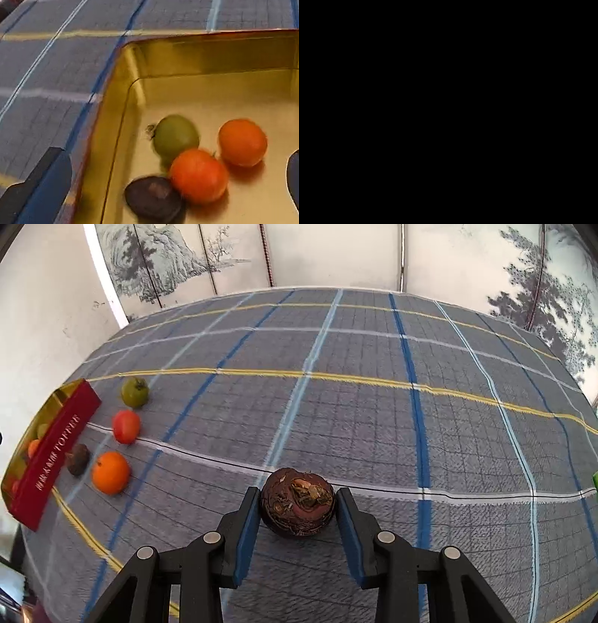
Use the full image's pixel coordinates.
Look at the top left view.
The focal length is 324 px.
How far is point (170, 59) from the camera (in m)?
0.307
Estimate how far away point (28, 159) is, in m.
0.267
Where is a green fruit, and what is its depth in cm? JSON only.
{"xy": [175, 135], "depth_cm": 23.1}
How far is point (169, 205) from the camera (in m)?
0.199
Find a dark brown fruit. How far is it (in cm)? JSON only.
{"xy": [154, 200], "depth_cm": 19.8}
